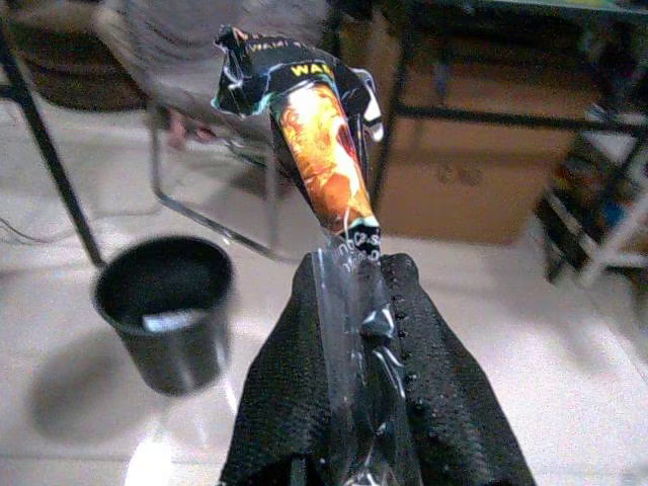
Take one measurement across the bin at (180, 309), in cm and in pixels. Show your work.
Actual span ≈ 31.6 cm
Endpoints: (136, 244), (222, 372)
Span in pixels = √((222 - 136)² + (372 - 244)²) = 154 px
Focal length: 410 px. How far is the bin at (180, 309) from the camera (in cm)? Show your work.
Distance = focal length × actual span / span in pixels = 410 × 31.6 / 154 = 84.1 cm
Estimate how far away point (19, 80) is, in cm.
75.3
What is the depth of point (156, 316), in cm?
89.5
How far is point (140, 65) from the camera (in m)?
0.998
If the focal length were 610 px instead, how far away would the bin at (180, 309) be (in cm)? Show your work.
Distance = focal length × actual span / span in pixels = 610 × 31.6 / 154 = 125.2 cm
